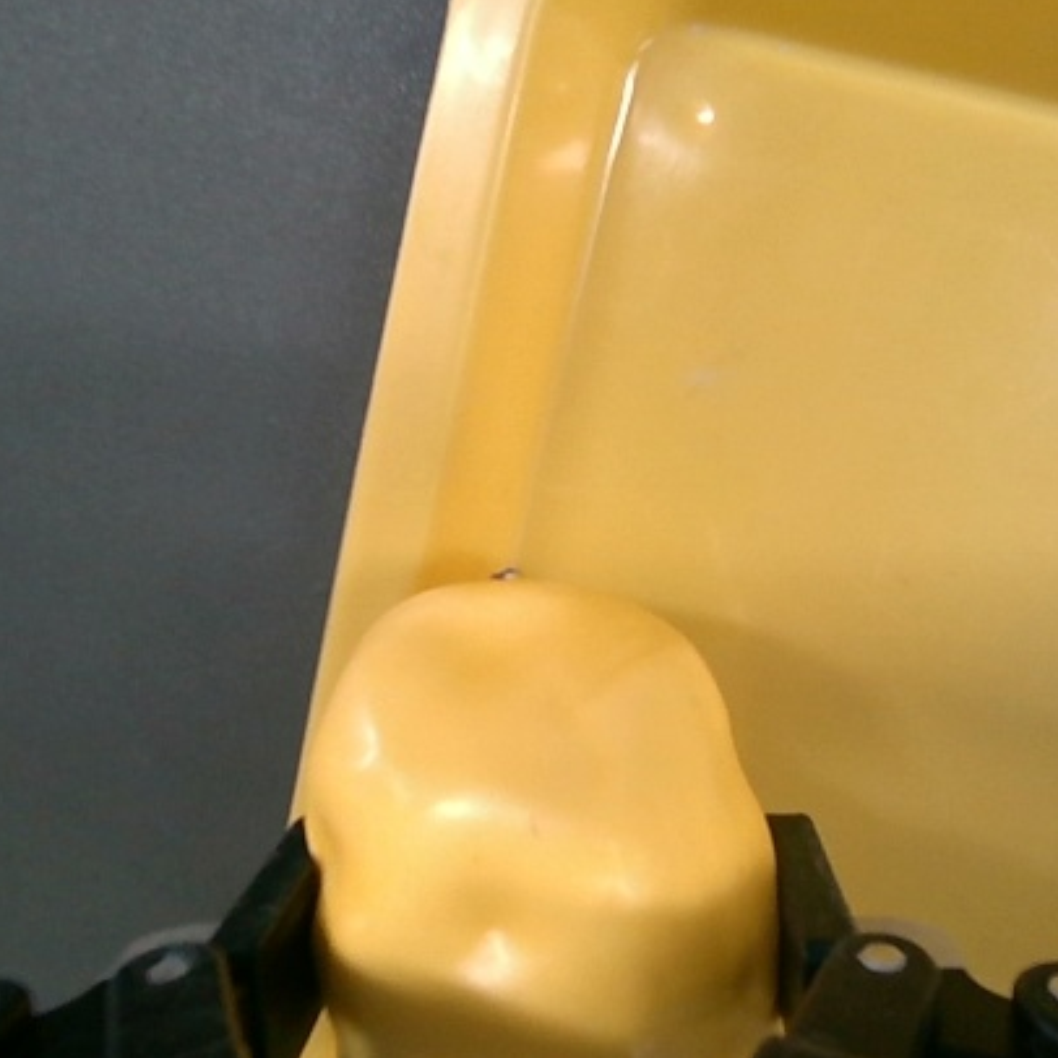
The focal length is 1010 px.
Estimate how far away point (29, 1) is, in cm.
18.5
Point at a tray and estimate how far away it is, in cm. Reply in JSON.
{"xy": [921, 287], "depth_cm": 17.7}
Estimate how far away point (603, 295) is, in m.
0.180
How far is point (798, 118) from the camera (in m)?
0.174
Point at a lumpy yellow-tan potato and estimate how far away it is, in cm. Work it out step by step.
Location: (540, 837)
Edge pixels: (316, 857), (770, 857)
Span in pixels = 770 − 316 = 454 px
Real span ≈ 6.0 cm
Depth = focal length × real span / span in pixels = 1010 × 6.0 / 454 = 13.3 cm
